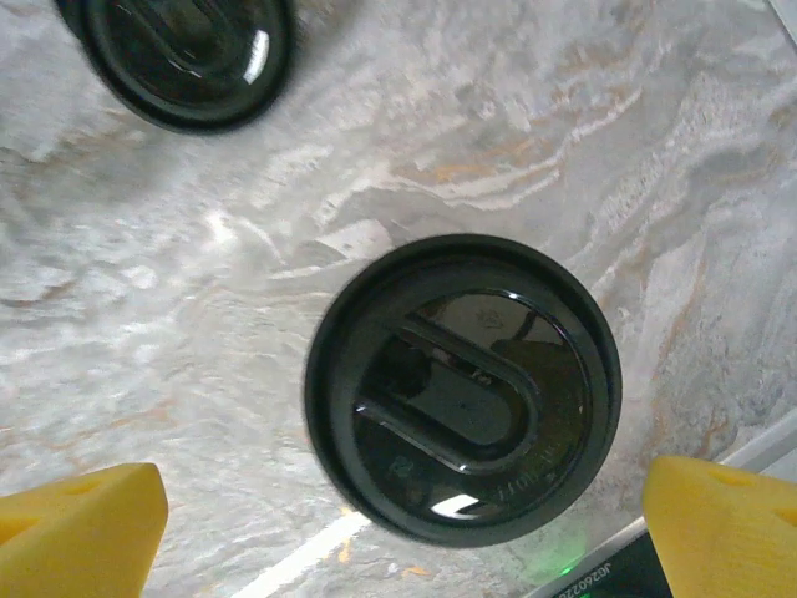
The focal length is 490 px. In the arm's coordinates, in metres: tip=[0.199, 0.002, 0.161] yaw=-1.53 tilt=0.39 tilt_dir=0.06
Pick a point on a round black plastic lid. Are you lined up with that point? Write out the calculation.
Round black plastic lid: pixel (463, 391)
Going straight down, the gripper lands at: (406, 435)
Offset right in the picture ≈ 0.015 m
Offset up in the picture ≈ 0.010 m
Picture right, in the arm's axes = (cos(yaw), sin(yaw)) = (cos(-1.53), sin(-1.53)) = (0.041, -0.999)
Picture up, in the arm's axes = (-sin(yaw), cos(yaw)) = (0.999, 0.041)
Move = offset right · picture right + offset up · picture up = 0.015 · (0.041, -0.999) + 0.010 · (0.999, 0.041) = (0.011, -0.015) m
New position = tip + move = (0.199, 0.002) + (0.011, -0.015) = (0.210, -0.013) m
Length of the move = √(0.011² + (-0.015)²) = 0.019 m
Lined up (within 0.02 m)? 0.019 < 0.02, so yes
